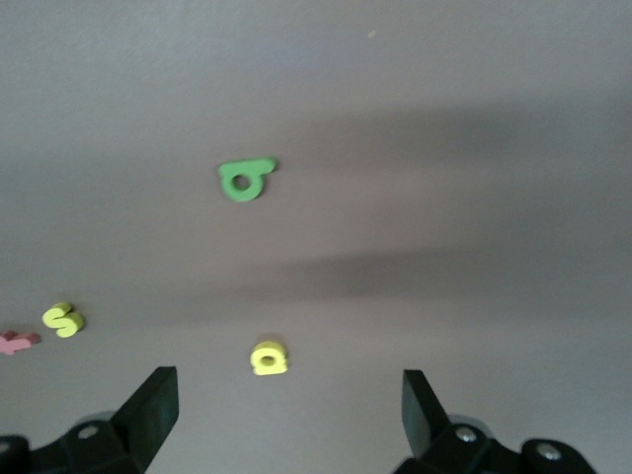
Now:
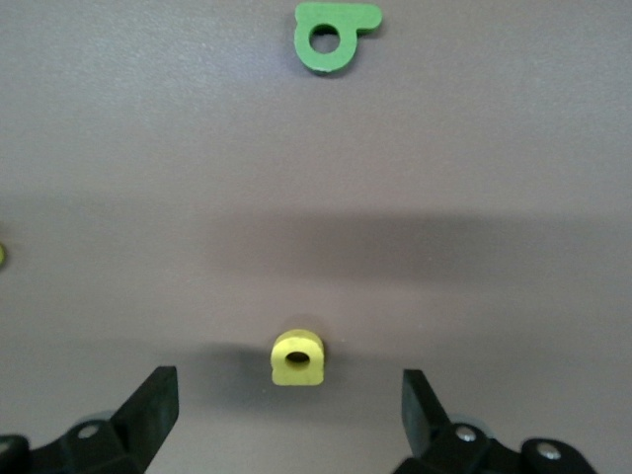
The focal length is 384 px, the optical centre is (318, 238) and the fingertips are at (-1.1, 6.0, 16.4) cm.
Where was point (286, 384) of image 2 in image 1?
[263, 374]
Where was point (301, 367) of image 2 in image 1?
[271, 364]
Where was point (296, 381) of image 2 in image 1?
[269, 372]
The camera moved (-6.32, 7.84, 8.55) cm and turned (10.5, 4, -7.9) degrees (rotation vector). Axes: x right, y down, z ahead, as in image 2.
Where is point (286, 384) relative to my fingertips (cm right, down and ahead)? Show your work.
Match in image 1: (263, 374)
Lens distortion: small
Without the rotation = (263, 374) rotated by (-10.5, -4, 7.9) degrees = (204, 450)
Parallax in x = 204 - 286 = -82 px
Pixels from centre = 204 - 318 = -114 px
Depth = (focal length * move right - pixels from centre * move ahead) / parallax = (384 * (-6.32) - (-114) * 8.55) / (-82) = (-2426.88 - (-974.7)) / (-82) = -1452.18 / (-82) = 17.7 cm
Right of the camera = (x - centre x) * depth / focal length = (286 - 318) * 17.7 / 384 = -1.5 cm
Down from the camera = (y - centre y) * depth / focal length = (384 - 238) * 17.7 / 384 = 6.7 cm
From the fingertips = (right, down, depth) - fingertips = (-1.5, 6.7, 17.7) - (-1.1, 6.0, 16.4) = (-0.4, 0.7, 1.3) cm
Between the fingers? maybe
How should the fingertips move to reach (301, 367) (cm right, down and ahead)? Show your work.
Match in image 1: (271, 364)
Lens distortion: small
Without the rotation = (271, 364) rotated by (-10.5, -4, 7.9) degrees = (215, 439)
Parallax in x = 215 - 301 = -86 px
Pixels from centre = 215 - 318 = -103 px
Depth = (focal length * move right - pixels from centre * move ahead) / parallax = (384 * (-6.32) - (-103) * 8.55) / (-86) = (-2426.88 - (-880.65)) / (-86) = -1546.23 / (-86) = 18.0 cm
Right of the camera = (x - centre x) * depth / focal length = (301 - 318) * 18.0 / 384 = -0.8 cm
Down from the camera = (y - centre y) * depth / focal length = (367 - 238) * 18.0 / 384 = 6.0 cm
From the fingertips = (right, down, depth) - fingertips = (-0.8, 6.0, 18.0) - (-1.1, 6.0, 16.4) = (0.3, 0.0, 1.6) cm
Between the fingers? no
